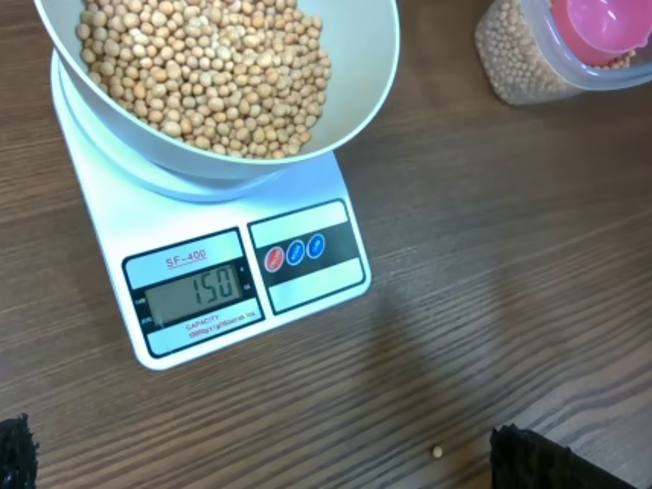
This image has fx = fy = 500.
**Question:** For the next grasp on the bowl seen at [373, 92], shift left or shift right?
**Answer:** right

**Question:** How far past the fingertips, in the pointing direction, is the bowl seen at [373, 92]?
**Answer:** about 18.0 cm

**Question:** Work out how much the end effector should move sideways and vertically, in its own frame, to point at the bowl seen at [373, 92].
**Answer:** right 4.7 cm and up 4.7 cm

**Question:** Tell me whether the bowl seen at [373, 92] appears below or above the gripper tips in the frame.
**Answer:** above

